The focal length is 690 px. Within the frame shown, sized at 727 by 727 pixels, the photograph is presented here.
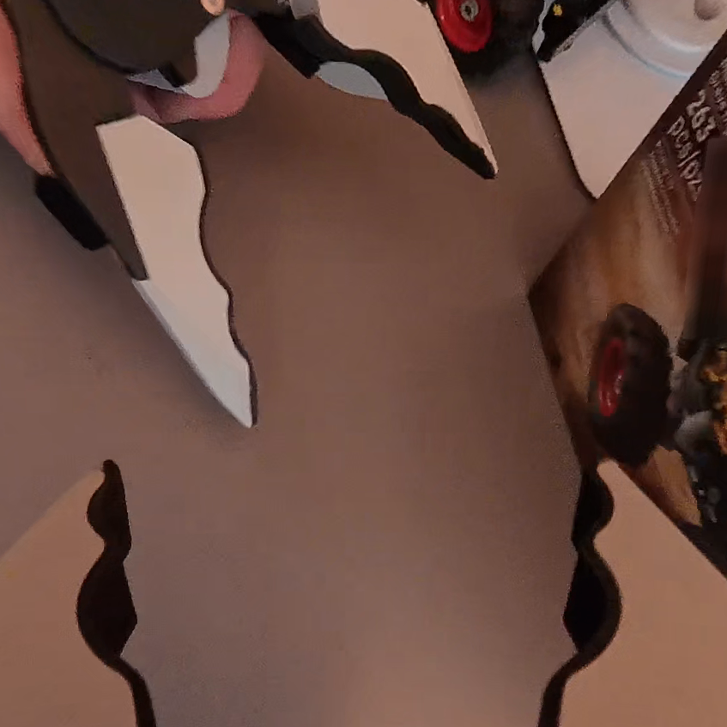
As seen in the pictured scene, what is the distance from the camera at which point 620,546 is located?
0.10 m

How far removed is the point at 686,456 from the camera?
0.23 meters

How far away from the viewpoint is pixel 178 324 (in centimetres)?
22.4

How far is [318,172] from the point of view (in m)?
0.33

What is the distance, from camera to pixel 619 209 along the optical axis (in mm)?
259

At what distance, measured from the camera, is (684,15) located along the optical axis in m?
0.40

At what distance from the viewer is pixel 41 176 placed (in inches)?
9.22
